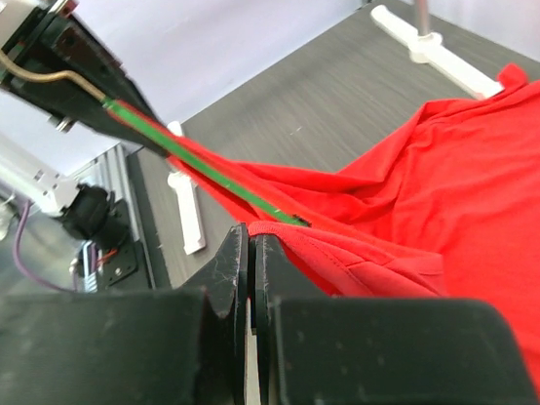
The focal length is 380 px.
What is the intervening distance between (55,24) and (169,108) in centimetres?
71.6

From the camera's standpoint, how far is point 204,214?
2.310 ft

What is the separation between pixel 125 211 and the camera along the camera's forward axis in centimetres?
79.0

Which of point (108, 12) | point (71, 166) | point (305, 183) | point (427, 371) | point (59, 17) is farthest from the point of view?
point (71, 166)

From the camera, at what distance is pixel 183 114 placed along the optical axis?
0.973 metres

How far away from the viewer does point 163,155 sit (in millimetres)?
315

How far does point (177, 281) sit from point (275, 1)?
66.3 centimetres

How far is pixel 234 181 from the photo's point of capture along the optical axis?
0.299 m

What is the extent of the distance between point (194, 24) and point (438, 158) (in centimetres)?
59.7

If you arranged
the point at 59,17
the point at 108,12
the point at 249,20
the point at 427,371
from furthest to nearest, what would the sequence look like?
the point at 249,20 > the point at 108,12 > the point at 59,17 > the point at 427,371

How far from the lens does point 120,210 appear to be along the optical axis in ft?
2.618

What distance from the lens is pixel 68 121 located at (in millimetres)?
306

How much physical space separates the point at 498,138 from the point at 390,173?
0.524 feet

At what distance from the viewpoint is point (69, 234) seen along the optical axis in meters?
0.659

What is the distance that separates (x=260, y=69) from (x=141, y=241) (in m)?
0.531

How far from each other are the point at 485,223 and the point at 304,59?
54.7 centimetres

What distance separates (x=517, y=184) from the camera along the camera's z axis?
0.503 metres

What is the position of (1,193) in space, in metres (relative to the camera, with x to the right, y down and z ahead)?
(-0.633, -0.021, 0.878)

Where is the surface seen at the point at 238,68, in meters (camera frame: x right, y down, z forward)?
(-0.080, -0.336, 0.947)

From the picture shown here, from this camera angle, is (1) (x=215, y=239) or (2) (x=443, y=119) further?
(1) (x=215, y=239)

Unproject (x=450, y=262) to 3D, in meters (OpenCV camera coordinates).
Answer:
(0.225, 0.074, 0.481)

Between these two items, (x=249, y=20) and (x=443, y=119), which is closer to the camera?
(x=443, y=119)

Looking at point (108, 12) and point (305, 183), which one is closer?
point (305, 183)
